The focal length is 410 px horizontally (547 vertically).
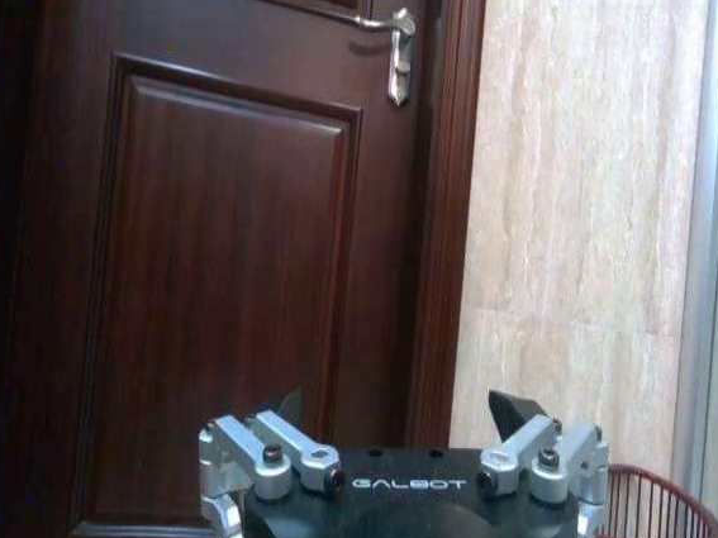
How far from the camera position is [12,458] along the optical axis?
2.340 ft

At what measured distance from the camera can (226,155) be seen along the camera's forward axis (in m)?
0.771

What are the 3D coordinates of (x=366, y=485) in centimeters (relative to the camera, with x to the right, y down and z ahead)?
(0.3, 5.1, 12.9)

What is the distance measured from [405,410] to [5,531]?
2.252ft

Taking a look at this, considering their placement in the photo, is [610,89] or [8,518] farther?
[610,89]

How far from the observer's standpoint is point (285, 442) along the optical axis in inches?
5.72

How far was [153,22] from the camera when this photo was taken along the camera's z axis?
2.458 ft

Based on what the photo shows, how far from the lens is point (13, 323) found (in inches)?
27.82

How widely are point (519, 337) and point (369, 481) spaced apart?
694mm

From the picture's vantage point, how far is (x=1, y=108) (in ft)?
2.143

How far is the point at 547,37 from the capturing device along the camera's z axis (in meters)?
0.771

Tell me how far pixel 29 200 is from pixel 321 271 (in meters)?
0.495

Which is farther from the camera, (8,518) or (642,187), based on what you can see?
(642,187)

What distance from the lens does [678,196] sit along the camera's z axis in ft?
2.677

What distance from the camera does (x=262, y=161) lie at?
782 mm

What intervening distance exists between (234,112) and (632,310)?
0.821 m

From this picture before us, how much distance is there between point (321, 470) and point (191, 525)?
2.516 ft

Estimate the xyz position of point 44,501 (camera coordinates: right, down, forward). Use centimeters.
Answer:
(-53.3, 29.8, 72.6)

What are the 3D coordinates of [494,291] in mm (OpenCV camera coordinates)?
(250, 31, 749)

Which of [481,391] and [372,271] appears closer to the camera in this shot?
[481,391]

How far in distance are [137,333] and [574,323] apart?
0.805m
